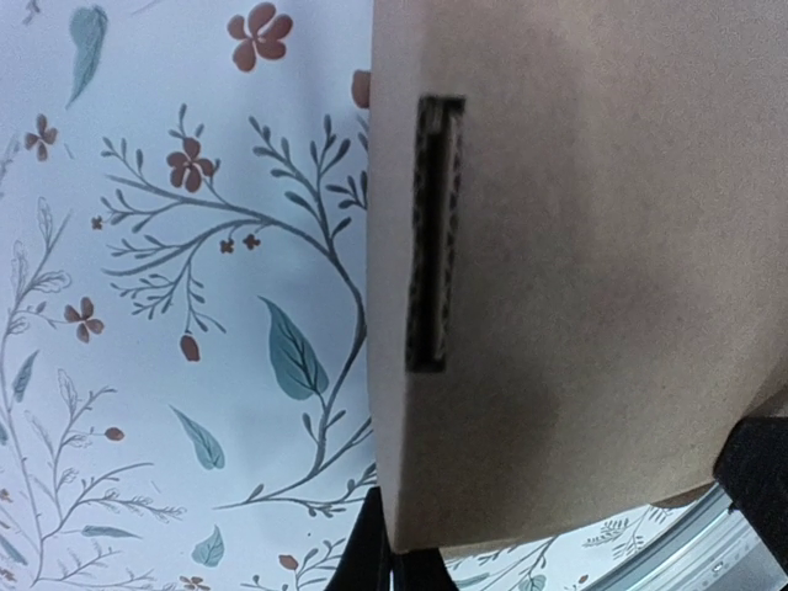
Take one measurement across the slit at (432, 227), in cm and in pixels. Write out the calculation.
Physical span ≈ 2.9 cm
Edge pixels: (424, 372), (441, 96)
Span in pixels = √((441 - 424)² + (372 - 96)²) = 277 px
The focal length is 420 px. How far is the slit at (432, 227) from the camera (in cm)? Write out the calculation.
Distance from the camera = focal length · physical span / span in pixels = 420 · 2.9 / 277 = 4.4 cm
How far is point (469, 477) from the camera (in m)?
0.05
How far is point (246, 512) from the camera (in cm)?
13.1
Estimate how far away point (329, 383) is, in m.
0.12
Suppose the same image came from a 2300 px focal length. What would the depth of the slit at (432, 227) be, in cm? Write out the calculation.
Distance from the camera = focal length · physical span / span in pixels = 2300 · 2.9 / 277 = 24.1 cm
